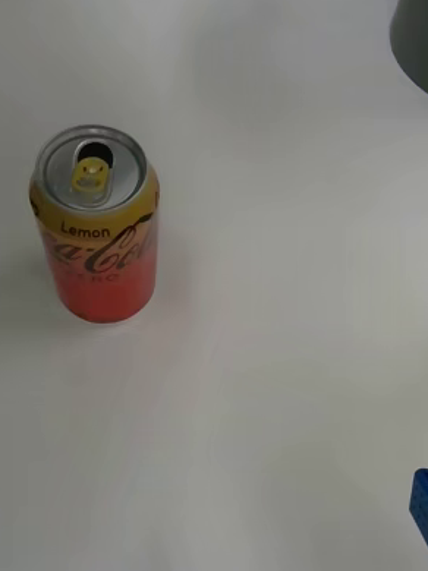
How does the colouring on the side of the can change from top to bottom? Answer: It fades from yellow at the top to red at the bottom.
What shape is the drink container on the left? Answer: It is a cylinder that narrows slightly at the top.
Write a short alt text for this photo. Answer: An opened lemon Coca-Cola Zero can stands on a plain white surface, with parts of a grey object and a blue object at the right edge.
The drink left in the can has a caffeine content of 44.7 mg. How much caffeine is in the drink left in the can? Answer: 44.7 mg
So how far away from us is the can located at column 97, row 226 in this picture? Answer: Roughly 27.5 cm.
